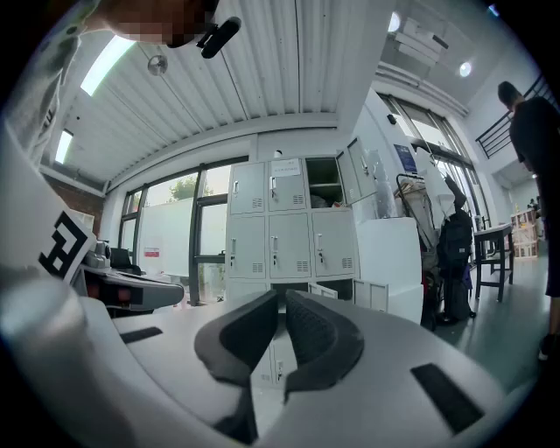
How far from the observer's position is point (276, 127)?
1.567 m

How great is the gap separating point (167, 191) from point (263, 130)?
7.017 ft

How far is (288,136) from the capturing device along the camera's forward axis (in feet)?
5.274

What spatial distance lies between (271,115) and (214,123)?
845mm

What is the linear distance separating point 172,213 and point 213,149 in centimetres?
130.7

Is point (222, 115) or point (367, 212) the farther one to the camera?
point (222, 115)

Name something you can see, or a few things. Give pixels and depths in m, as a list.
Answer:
- low open door (328, 291): 0.599 m

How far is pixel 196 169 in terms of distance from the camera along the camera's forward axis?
1.988 m

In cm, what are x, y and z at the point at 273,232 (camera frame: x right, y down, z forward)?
(-5.7, 4.9, 88.2)

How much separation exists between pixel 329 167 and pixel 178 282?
2.548m

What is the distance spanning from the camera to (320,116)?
4.902 ft

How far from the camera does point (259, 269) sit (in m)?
0.841

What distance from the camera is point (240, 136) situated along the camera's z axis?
1653 millimetres

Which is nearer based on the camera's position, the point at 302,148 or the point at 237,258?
the point at 237,258

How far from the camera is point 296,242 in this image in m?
0.854

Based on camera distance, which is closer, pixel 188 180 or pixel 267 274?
pixel 267 274

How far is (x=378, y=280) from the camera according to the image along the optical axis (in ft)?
2.289

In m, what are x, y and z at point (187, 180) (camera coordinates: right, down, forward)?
(-1.707, -0.806, 2.031)
